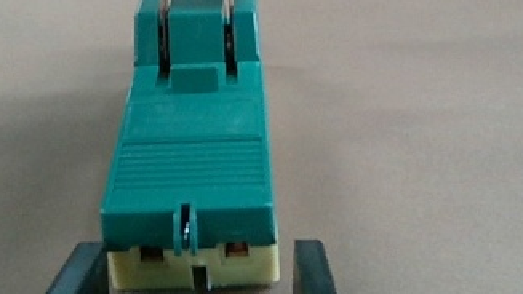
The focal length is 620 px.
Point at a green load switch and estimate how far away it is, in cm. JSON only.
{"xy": [189, 162], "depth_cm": 16.5}
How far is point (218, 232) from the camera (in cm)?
15.2
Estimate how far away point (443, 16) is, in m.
0.30
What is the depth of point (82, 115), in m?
0.24
